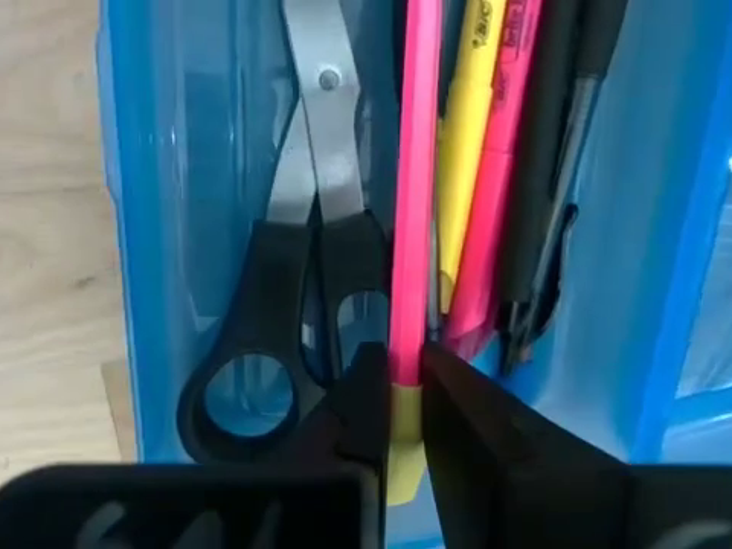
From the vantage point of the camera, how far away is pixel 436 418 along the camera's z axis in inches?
3.23

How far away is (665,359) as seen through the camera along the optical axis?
145 millimetres

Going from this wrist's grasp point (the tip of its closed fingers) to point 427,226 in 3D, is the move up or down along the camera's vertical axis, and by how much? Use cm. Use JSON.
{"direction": "up", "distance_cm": 2.9}

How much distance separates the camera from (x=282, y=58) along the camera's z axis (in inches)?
4.76

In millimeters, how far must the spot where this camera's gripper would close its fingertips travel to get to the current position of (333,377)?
33

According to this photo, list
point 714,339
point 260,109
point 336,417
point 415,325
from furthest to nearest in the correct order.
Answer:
point 714,339 → point 260,109 → point 415,325 → point 336,417

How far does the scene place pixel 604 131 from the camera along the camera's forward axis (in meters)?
0.145

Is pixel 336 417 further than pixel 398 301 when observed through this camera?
No

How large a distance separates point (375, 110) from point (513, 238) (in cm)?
5.1

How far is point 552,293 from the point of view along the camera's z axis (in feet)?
0.503

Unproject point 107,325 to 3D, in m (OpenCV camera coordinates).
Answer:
(-0.069, 0.014, 0.131)

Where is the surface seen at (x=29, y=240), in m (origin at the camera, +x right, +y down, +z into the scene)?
(-0.083, -0.008, 0.120)

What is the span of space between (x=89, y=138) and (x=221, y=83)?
35 mm

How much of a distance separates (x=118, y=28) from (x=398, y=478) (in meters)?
0.110

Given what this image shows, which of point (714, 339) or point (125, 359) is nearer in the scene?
point (125, 359)

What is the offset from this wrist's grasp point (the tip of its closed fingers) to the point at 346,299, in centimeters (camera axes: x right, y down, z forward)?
(-1.3, -1.2, 2.5)

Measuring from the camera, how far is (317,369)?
137 mm

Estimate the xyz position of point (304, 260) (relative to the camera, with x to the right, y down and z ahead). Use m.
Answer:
(-0.016, -0.004, 0.129)

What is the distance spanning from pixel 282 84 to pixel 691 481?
4.54 inches

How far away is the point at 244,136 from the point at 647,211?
0.372ft

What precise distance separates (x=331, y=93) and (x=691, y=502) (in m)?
0.111

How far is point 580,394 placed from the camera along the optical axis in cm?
16.6

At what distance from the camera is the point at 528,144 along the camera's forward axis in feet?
0.441

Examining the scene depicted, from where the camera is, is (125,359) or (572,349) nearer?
(125,359)

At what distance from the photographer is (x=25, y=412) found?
0.131 meters

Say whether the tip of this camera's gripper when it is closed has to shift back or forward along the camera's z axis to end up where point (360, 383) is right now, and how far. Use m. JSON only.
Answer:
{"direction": "back", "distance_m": 0.027}

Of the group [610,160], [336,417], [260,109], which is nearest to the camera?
[336,417]
